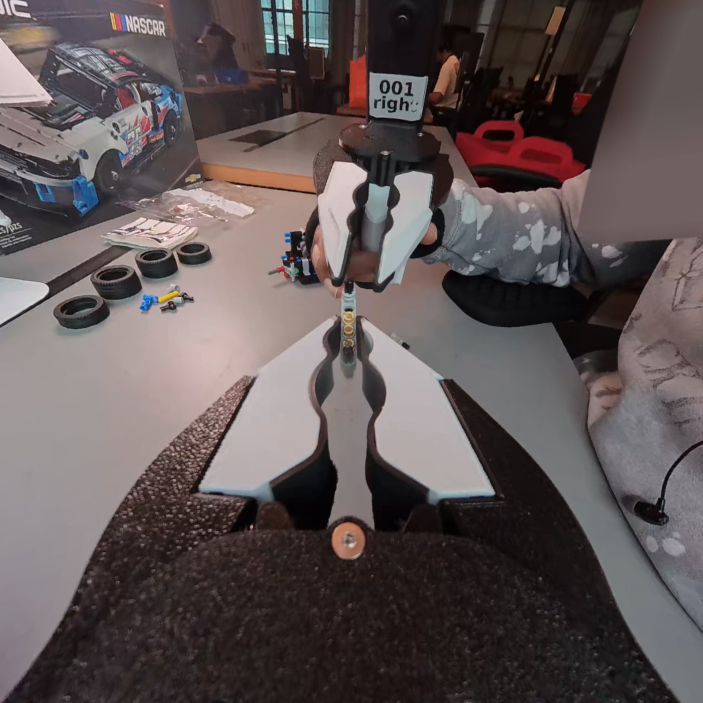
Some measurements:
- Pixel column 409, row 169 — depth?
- 20.0 centimeters
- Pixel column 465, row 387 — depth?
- 28.0 centimeters
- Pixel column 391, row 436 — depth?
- 7.6 centimeters
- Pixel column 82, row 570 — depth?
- 16.3 centimeters
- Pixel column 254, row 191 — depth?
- 64.4 centimeters
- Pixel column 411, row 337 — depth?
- 32.8 centimeters
